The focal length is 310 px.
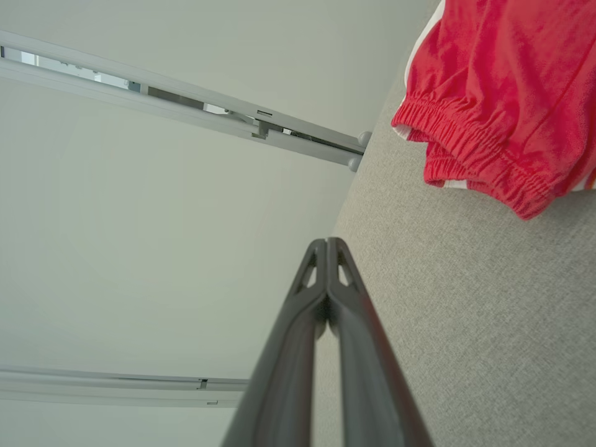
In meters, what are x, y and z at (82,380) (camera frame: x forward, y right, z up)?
(1.066, -0.737, -0.539)

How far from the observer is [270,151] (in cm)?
78.4

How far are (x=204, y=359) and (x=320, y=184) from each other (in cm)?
80.5

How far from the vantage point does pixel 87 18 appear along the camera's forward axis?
606mm

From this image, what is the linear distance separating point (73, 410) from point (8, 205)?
0.689 m

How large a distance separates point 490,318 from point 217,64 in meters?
0.695

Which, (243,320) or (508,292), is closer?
(508,292)

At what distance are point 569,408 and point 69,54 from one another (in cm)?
84.3

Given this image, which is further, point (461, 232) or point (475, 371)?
point (461, 232)

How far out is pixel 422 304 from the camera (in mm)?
239

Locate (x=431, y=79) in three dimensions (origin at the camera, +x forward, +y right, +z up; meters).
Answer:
(0.196, 0.088, 0.095)

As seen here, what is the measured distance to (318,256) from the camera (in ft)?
0.312

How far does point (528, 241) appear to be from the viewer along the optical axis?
16.9 centimetres

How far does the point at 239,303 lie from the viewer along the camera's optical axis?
103.8 cm

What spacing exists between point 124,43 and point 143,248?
0.519 metres

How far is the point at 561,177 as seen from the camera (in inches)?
4.92

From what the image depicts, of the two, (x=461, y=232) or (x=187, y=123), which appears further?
(x=187, y=123)

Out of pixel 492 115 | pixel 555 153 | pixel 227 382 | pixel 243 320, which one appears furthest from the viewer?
pixel 227 382

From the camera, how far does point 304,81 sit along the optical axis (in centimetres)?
69.7

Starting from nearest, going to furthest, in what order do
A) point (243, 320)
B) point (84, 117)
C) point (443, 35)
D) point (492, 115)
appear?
point (492, 115), point (443, 35), point (84, 117), point (243, 320)

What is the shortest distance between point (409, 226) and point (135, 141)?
0.701 meters

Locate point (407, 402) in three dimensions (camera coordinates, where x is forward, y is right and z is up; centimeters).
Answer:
(5.4, 2.0, -3.2)

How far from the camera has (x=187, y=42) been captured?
25.28 inches
